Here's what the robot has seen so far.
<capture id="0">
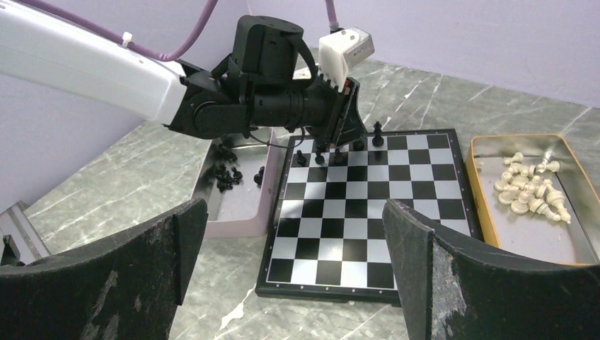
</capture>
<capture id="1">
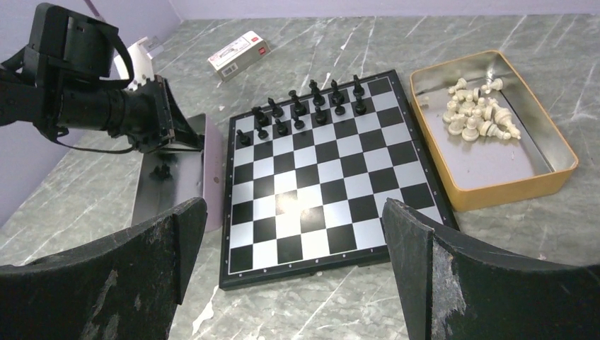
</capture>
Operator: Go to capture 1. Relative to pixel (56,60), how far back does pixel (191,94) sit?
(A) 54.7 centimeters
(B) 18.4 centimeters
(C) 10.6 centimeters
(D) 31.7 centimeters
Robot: D
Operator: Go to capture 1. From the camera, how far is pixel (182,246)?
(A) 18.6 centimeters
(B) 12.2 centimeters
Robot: B
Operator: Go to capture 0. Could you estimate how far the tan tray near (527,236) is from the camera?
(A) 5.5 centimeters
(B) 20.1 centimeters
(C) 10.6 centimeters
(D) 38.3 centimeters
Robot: D
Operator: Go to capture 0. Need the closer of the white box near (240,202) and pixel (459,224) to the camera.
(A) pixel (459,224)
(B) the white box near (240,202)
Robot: A
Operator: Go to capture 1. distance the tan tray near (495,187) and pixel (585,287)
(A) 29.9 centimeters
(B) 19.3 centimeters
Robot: A
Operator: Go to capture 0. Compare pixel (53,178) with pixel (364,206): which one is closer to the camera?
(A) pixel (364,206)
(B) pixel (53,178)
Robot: A
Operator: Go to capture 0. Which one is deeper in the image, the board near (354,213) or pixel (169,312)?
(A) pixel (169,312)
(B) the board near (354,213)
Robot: B
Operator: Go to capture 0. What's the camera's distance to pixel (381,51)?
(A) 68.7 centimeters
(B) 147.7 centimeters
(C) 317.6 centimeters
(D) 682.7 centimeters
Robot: A
